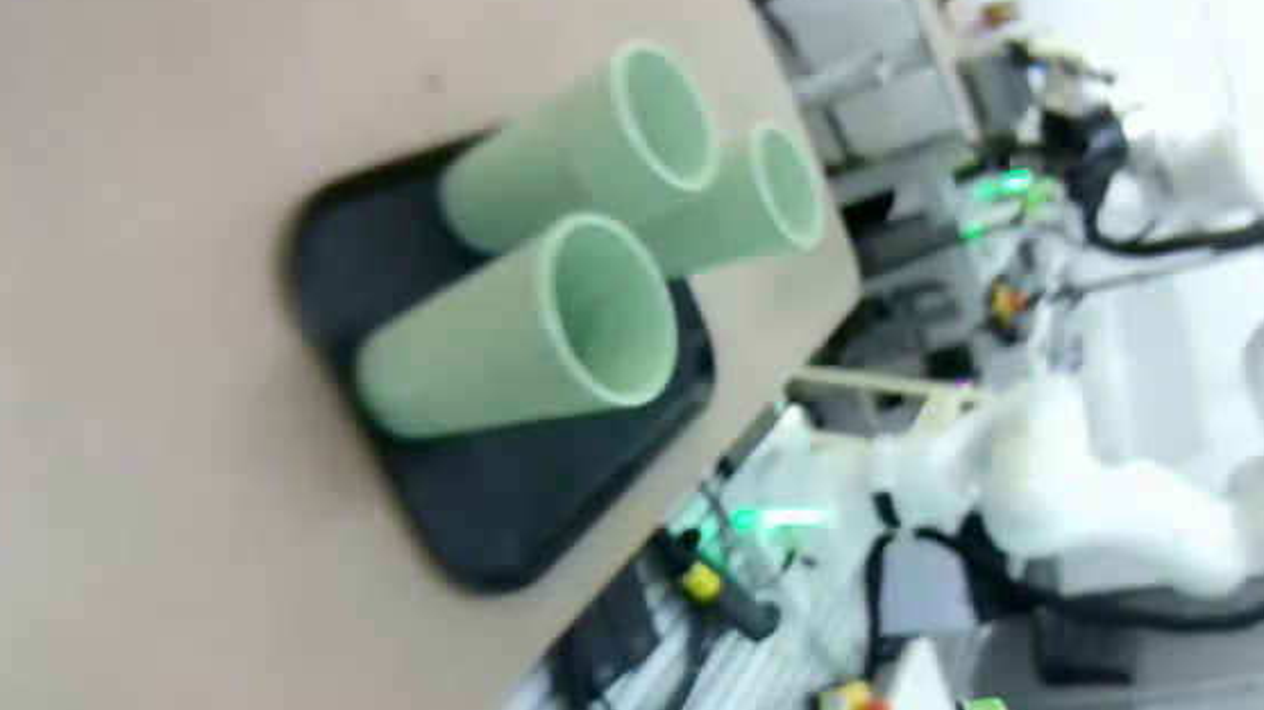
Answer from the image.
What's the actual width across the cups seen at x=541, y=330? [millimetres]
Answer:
78 millimetres
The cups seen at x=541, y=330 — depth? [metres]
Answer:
0.334 metres
